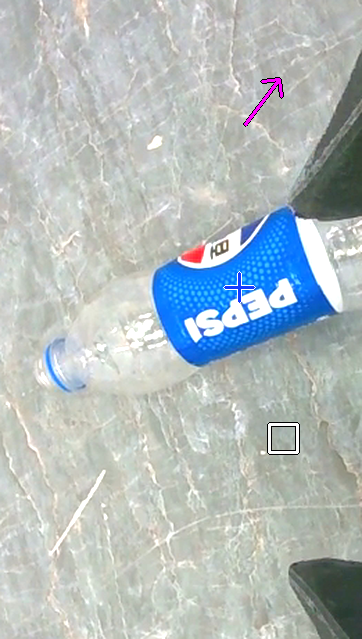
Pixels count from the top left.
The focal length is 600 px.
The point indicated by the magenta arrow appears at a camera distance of thirty-four centimetres.
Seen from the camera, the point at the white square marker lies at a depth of thirty-one centimetres.
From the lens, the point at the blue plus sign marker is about twenty-seven centimetres away.
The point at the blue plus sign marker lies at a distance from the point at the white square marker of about nine centimetres.
